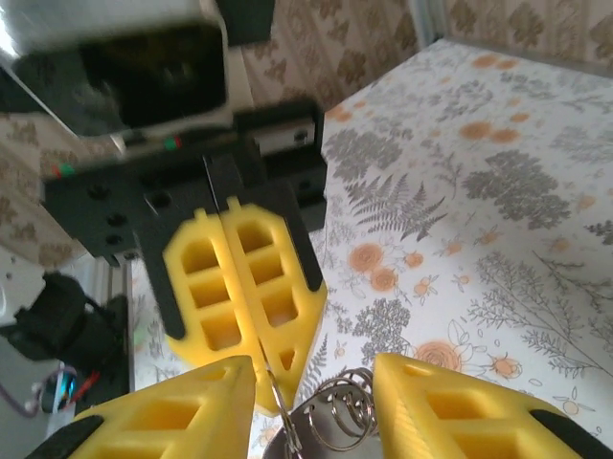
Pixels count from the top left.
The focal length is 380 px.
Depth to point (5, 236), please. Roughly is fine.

68 centimeters

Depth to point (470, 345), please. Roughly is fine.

32 centimeters

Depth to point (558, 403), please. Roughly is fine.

27 centimeters

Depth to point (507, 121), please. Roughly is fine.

49 centimeters

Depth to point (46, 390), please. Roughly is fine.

51 centimeters

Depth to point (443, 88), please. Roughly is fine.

60 centimeters

